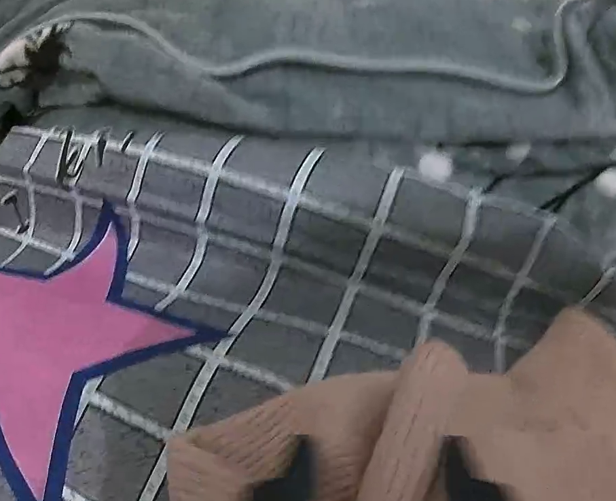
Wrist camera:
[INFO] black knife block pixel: no black knife block in view
[INFO] the grey checked sheet @ (262, 250) depth value (millimetres): 216
[INFO] true distance the surface at (523, 198) to the surface at (293, 42) (millimetres): 170
